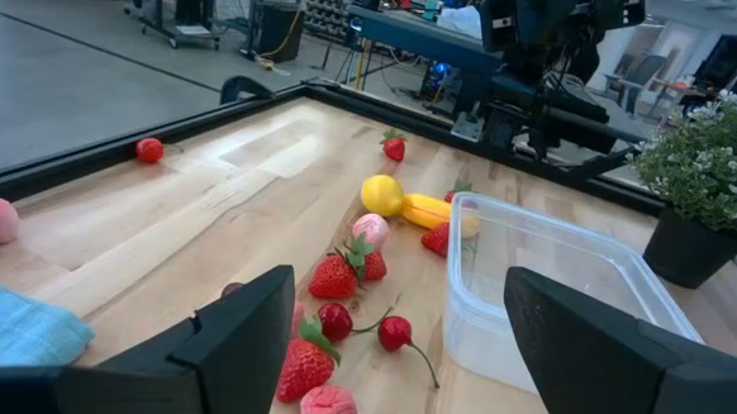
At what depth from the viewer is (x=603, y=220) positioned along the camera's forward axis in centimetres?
54.2

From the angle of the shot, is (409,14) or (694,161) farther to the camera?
(409,14)

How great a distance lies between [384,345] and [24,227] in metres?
0.265

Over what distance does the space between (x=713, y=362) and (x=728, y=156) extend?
18.86 inches

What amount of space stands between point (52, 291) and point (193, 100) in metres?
2.247

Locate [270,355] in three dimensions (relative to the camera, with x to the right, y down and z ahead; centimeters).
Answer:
(-2.1, 3.1, 8.6)

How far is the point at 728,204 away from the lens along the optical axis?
1.385 ft

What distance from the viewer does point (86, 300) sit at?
0.807 ft

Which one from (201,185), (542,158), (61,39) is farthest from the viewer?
(61,39)

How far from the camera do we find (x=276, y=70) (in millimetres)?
3030

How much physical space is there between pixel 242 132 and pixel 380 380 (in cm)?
34.0

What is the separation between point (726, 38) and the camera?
282.5 centimetres

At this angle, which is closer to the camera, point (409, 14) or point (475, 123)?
point (475, 123)

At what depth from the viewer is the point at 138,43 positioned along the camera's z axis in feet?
9.502

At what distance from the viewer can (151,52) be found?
2792 mm

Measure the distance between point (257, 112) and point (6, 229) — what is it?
12.94 inches

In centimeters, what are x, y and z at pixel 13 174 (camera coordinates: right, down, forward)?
(-27.7, -2.6, 31.4)

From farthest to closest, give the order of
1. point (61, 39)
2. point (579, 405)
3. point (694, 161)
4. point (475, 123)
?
1. point (61, 39)
2. point (475, 123)
3. point (694, 161)
4. point (579, 405)

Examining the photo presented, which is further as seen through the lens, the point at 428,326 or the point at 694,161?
the point at 694,161

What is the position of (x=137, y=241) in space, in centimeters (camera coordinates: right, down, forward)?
(-16.9, 2.5, 29.7)

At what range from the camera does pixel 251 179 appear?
1.308 feet

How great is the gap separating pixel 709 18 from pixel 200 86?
11.186 feet

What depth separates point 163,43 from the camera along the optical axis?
301.4 cm
